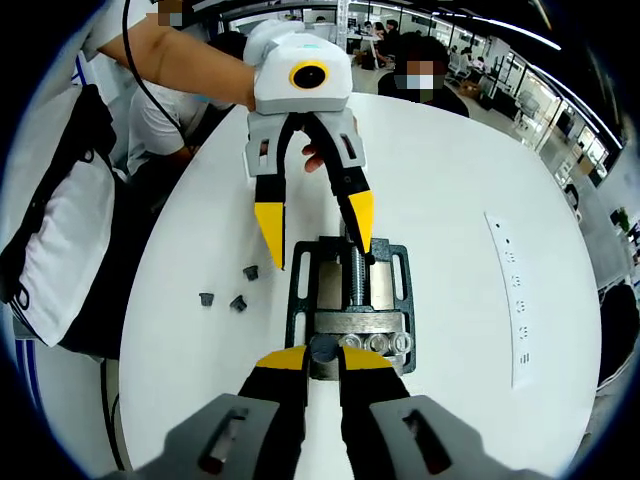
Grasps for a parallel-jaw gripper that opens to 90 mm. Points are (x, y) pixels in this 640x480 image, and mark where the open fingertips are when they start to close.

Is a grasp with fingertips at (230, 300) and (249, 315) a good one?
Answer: Yes

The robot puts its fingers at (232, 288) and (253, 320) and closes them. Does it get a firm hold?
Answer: Yes

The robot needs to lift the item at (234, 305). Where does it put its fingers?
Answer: [[231, 295], [252, 315]]

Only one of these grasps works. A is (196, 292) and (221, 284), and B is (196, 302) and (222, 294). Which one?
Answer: B

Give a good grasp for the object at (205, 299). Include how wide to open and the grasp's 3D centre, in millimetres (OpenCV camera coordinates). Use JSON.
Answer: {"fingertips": [[202, 315], [216, 285]], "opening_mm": 40, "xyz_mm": [-135, 63, 218]}

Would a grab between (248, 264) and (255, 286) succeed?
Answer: Yes

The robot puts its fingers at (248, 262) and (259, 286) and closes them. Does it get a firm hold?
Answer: Yes

